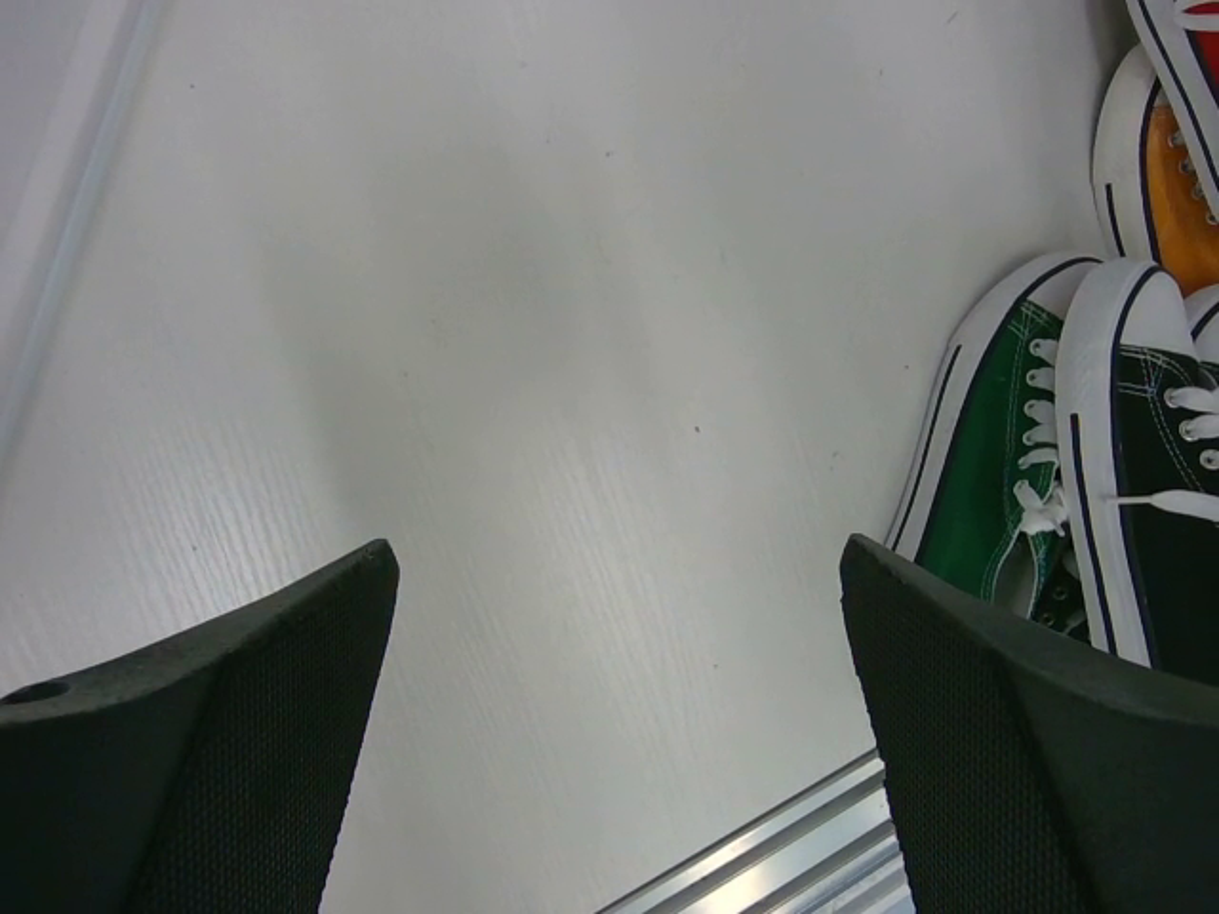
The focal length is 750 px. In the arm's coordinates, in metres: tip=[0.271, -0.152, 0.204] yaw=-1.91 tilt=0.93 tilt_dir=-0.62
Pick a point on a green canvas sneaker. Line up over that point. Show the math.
Green canvas sneaker: at (983, 490)
Where the gripper would land: (465, 504)
Offset right in the image ≈ 0.259 m
Offset up in the image ≈ 0.003 m
Image right, in the arm's axes = (cos(yaw), sin(yaw)) = (cos(-1.91), sin(-1.91)) = (-0.333, -0.943)
Image up, in the arm's axes = (-sin(yaw), cos(yaw)) = (0.943, -0.333)
Move = offset right × image right + offset up × image up = 0.259 × (-0.333, -0.943) + 0.003 × (0.943, -0.333) = (-0.083, -0.245) m
Target = tip + move = (0.271, -0.152) + (-0.083, -0.245) = (0.188, -0.397) m
Distance to move = √((-0.083)² + (-0.245)²) = 0.259 m
Lined up to begin with (within 0.02 m)? 0.259 ≥ 0.02, so no
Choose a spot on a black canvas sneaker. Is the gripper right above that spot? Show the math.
Black canvas sneaker: at (1136, 395)
Where the gripper would land: (465, 504)
Offset right in the image ≈ 0.302 m
Offset up in the image ≈ 0.049 m
Image right, in the arm's axes = (cos(yaw), sin(yaw)) = (cos(-1.91), sin(-1.91)) = (-0.333, -0.943)
Image up, in the arm's axes = (-sin(yaw), cos(yaw)) = (0.943, -0.333)
Move = offset right × image right + offset up × image up = 0.302 × (-0.333, -0.943) + 0.049 × (0.943, -0.333) = (-0.054, -0.301) m
Target = tip + move = (0.271, -0.152) + (-0.054, -0.301) = (0.217, -0.453) m
Distance to move = √((-0.054)² + (-0.301)²) = 0.306 m
Lined up (within 0.02 m)? 0.306 ≥ 0.02, so no
